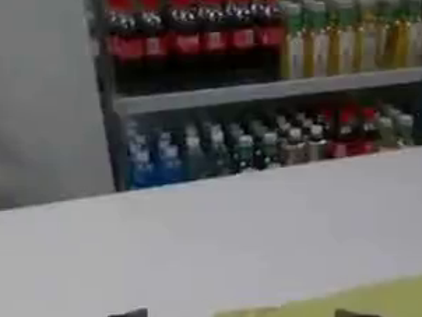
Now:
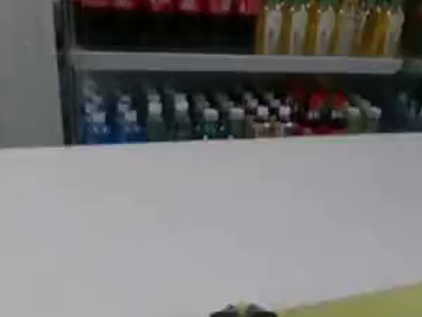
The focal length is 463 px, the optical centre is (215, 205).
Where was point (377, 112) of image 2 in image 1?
[410, 119]
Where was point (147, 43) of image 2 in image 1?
[180, 84]
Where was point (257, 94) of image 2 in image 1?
[290, 116]
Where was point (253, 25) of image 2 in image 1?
[278, 54]
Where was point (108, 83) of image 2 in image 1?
[149, 122]
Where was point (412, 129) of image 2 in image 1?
out of view
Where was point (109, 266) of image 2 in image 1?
[159, 288]
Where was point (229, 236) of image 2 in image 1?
[256, 256]
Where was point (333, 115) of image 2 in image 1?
[364, 127]
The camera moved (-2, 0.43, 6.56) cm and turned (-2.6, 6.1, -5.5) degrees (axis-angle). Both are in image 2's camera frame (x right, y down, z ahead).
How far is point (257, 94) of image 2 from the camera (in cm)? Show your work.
Match in image 1: (290, 116)
Lens distortion: small
Without the rotation = (290, 116) rotated by (2.6, -6.1, 5.5) degrees = (250, 101)
Shift in x = 250 - 257 = -7 px, too small to triangulate
Depth by eye ≈ 139.8 cm
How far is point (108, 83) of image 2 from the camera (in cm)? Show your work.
Match in image 1: (149, 122)
Lens distortion: small
Without the rotation = (149, 122) rotated by (2.6, -6.1, 5.5) degrees = (107, 90)
Shift in y = 90 - 83 = 7 px, too small to triangulate
Depth by eye ≈ 132.1 cm
